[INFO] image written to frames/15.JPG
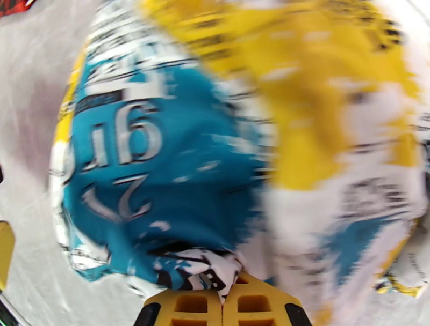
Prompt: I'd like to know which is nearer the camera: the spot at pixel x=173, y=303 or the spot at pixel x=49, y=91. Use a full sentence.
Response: Of the spot at pixel x=173, y=303 and the spot at pixel x=49, y=91, the camera is closer to the spot at pixel x=173, y=303.

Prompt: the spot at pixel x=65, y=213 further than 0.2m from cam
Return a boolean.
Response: false

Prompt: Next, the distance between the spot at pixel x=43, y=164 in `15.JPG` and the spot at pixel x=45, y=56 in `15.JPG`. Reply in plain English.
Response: Straight-line distance, the spot at pixel x=43, y=164 in `15.JPG` to the spot at pixel x=45, y=56 in `15.JPG`: 0.121m.

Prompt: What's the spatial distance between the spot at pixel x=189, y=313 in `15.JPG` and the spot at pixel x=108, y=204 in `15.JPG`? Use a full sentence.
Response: The straight-line distance between the spot at pixel x=189, y=313 in `15.JPG` and the spot at pixel x=108, y=204 in `15.JPG` is 0.057m.

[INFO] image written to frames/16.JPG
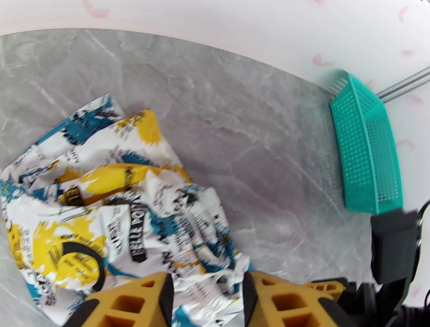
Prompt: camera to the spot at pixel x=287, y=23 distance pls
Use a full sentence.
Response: From where the picture was taken, the spot at pixel x=287, y=23 is about 0.331m away.

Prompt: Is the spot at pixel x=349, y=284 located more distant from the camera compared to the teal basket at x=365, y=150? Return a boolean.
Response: false

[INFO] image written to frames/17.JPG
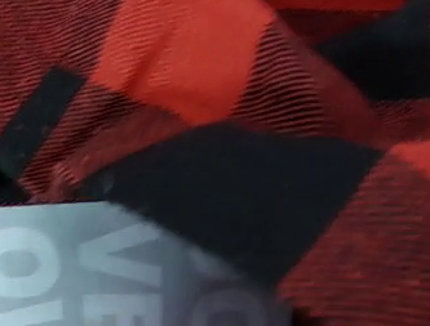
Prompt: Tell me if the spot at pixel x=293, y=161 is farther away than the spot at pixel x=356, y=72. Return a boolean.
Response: false

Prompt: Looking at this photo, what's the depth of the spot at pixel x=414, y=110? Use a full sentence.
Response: The spot at pixel x=414, y=110 lies at roughly 0.094m from the camera.

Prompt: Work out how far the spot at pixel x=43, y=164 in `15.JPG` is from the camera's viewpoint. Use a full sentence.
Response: Along the camera's viewing axis, the spot at pixel x=43, y=164 in `15.JPG` is 0.157m out.

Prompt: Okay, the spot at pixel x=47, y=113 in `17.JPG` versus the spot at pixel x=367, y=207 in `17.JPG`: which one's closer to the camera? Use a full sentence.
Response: For the spot at pixel x=47, y=113 in `17.JPG` versus the spot at pixel x=367, y=207 in `17.JPG`, closer to the camera is the spot at pixel x=367, y=207 in `17.JPG`.

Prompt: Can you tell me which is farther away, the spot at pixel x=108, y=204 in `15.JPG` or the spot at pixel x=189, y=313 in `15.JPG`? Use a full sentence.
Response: Looking at the spot at pixel x=108, y=204 in `15.JPG` and the spot at pixel x=189, y=313 in `15.JPG`, the one further back is the spot at pixel x=108, y=204 in `15.JPG`.

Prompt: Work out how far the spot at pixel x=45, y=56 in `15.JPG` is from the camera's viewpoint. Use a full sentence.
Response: The spot at pixel x=45, y=56 in `15.JPG` lies at roughly 0.161m from the camera.

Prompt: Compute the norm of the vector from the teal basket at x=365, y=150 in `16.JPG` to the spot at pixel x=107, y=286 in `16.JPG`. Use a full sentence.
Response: The distance from the teal basket at x=365, y=150 in `16.JPG` to the spot at pixel x=107, y=286 in `16.JPG` is 0.510m.

